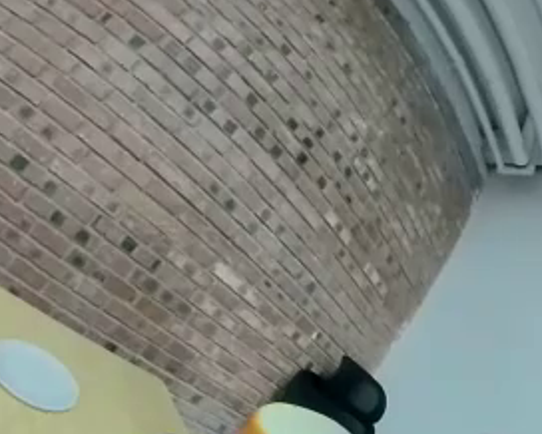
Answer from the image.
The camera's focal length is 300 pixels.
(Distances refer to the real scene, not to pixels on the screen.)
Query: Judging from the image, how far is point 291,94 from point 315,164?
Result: 259 mm
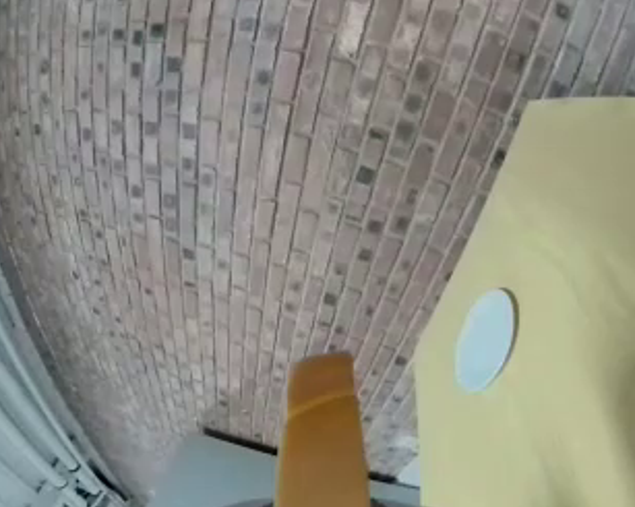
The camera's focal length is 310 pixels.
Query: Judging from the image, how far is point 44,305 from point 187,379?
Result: 858 mm
